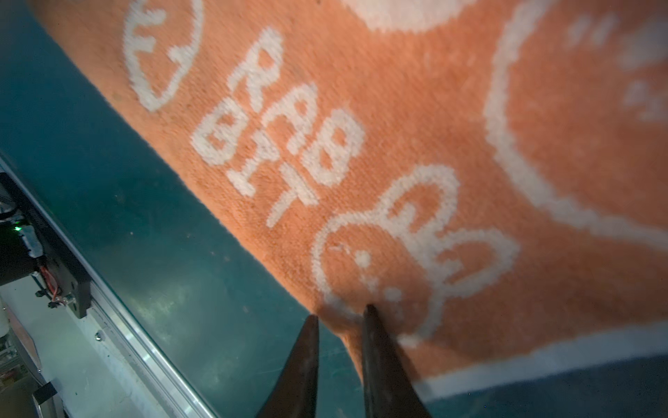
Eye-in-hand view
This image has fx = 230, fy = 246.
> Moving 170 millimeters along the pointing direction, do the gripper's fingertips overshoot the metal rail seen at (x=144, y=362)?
Yes.
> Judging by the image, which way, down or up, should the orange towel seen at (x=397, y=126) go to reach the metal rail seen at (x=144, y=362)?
Down.
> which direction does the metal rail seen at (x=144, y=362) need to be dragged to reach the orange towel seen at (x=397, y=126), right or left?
Right.
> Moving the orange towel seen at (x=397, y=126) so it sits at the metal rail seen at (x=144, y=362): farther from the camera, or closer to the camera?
Farther.
